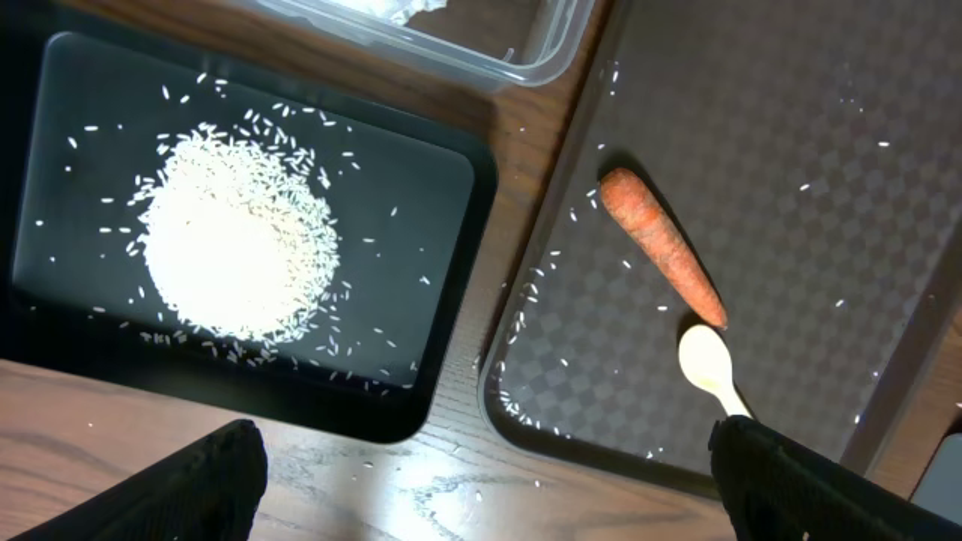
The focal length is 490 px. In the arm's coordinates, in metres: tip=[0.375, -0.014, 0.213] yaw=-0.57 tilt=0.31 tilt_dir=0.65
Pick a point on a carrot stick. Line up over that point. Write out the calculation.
Carrot stick: pixel (636, 211)
Where the gripper would land: (445, 268)
Offset right in the picture ≈ 0.114 m
Offset up in the picture ≈ 0.037 m
Picture right, in the arm's axes = (cos(yaw), sin(yaw)) = (cos(-0.57), sin(-0.57)) = (0.842, -0.540)
Picture up, in the arm's axes = (-sin(yaw), cos(yaw)) = (0.540, 0.842)
Move = offset right × picture right + offset up × picture up = 0.114 × (0.842, -0.540) + 0.037 × (0.540, 0.842) = (0.116, -0.030) m
New position = tip + move = (0.375, -0.014) + (0.116, -0.030) = (0.491, -0.044) m
Length of the move = √(0.116² + (-0.030)²) = 0.120 m
Lined up to begin with (within 0.02 m)? 0.120 ≥ 0.02, so no
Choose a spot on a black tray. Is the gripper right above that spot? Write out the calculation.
Black tray: pixel (92, 72)
Where the gripper would land: (445, 268)
Offset right in the picture ≈ -0.197 m
Offset up in the picture ≈ 0.113 m
Picture right, in the arm's axes = (cos(yaw), sin(yaw)) = (cos(-0.57), sin(-0.57)) = (0.842, -0.540)
Picture up, in the arm's axes = (-sin(yaw), cos(yaw)) = (0.540, 0.842)
Move = offset right × picture right + offset up × picture up = -0.197 × (0.842, -0.540) + 0.113 × (0.540, 0.842) = (-0.105, 0.202) m
New position = tip + move = (0.375, -0.014) + (-0.105, 0.202) = (0.270, 0.188) m
Length of the move = √((-0.105)² + 0.202²) = 0.228 m
Lined up (within 0.02 m)? 0.228 ≥ 0.02, so no
